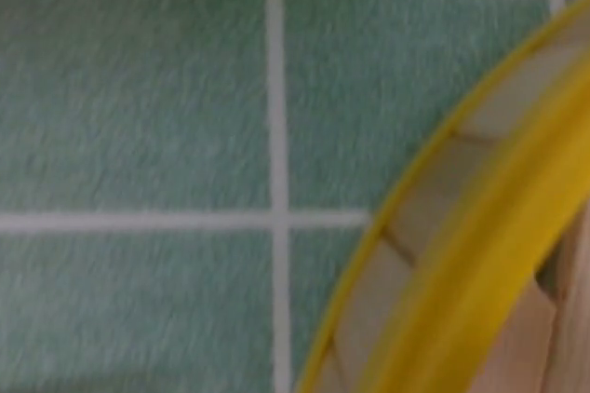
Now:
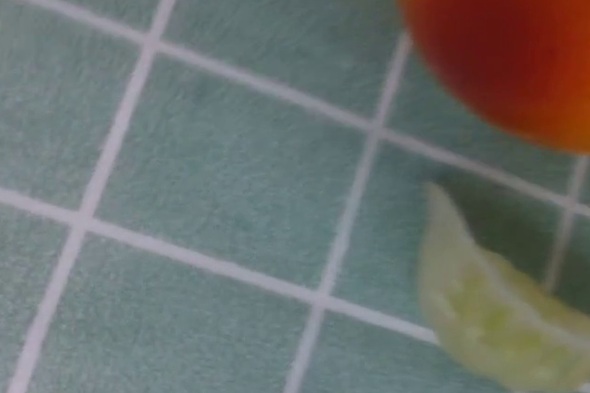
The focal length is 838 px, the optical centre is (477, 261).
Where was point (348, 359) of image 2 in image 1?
out of view
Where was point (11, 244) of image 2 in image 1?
out of view
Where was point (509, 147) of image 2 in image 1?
out of view
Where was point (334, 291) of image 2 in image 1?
out of view
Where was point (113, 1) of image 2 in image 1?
out of view
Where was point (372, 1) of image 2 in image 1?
out of view
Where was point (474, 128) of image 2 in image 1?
out of view
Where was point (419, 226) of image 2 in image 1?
out of view
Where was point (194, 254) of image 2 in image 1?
out of view
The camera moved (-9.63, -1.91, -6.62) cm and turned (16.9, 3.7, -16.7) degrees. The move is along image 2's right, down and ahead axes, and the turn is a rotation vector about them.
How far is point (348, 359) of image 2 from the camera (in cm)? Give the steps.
Same point in image 1: out of view, so can't triangulate
Estimated depth ≈ 18.4 cm
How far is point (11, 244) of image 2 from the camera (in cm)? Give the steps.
Same point in image 1: out of view, so can't triangulate
Estimated depth ≈ 16.8 cm
